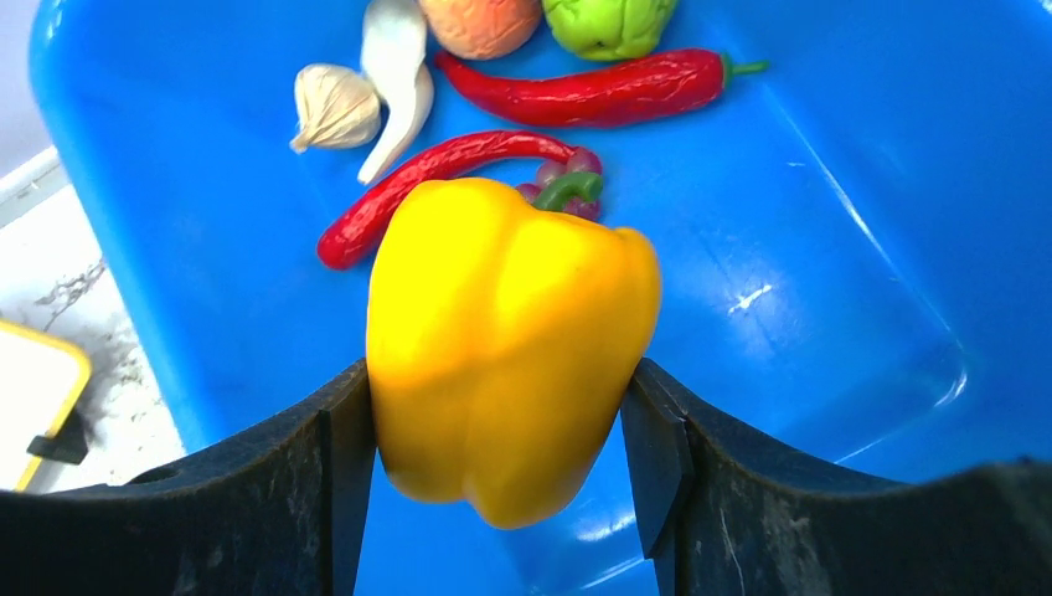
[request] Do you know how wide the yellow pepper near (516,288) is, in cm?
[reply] 6.1 cm
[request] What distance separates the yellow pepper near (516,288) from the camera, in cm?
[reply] 11.2 cm
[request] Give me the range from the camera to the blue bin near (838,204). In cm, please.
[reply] 24.8 cm
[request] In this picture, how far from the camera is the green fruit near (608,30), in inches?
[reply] 9.3 in
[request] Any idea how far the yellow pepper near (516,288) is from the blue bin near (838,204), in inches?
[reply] 8.0 in
